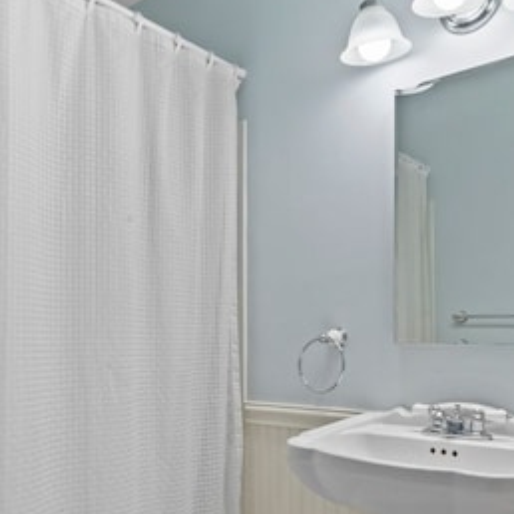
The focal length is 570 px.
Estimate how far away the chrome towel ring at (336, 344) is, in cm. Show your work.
Edge pixels: (325, 331), (324, 394)
Physical size ~ 17.4 cm
Size in the image = sqrt((325 - 324)**2 + (394 - 331)**2) = 63 px
Depth = focal length * physical size / size in the image = 570 * 17.4 / 63 = 157.4 cm
